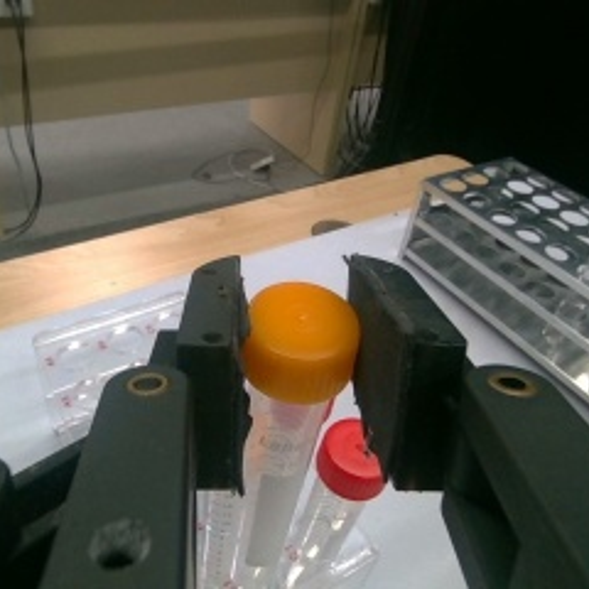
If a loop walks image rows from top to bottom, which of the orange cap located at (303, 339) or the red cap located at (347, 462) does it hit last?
the red cap

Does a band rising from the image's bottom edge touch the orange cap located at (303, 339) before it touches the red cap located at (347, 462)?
no

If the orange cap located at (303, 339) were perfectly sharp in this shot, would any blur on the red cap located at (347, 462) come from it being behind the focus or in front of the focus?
behind the focus

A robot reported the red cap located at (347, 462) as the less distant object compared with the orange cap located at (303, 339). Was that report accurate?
no

